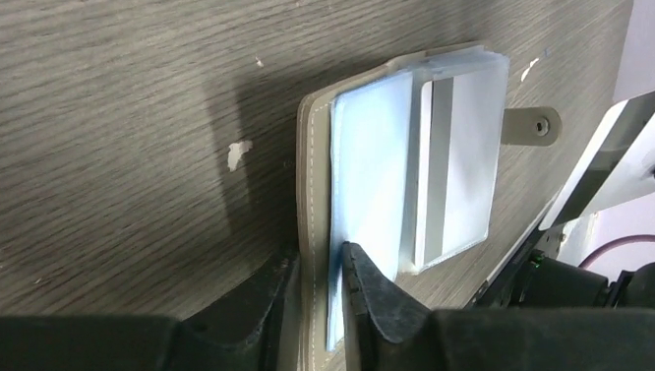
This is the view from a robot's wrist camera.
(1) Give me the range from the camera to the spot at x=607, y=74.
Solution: 17.6 in
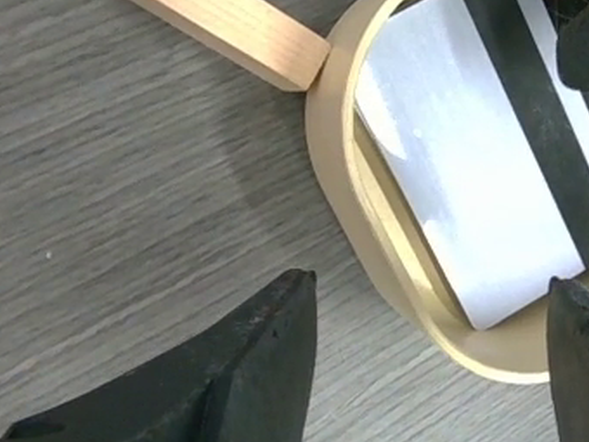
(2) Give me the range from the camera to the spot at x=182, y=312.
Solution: 7.6 in
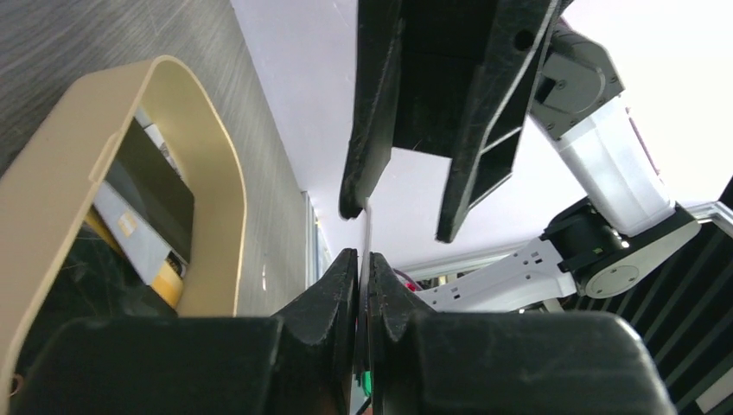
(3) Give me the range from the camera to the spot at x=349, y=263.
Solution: 4.7 in
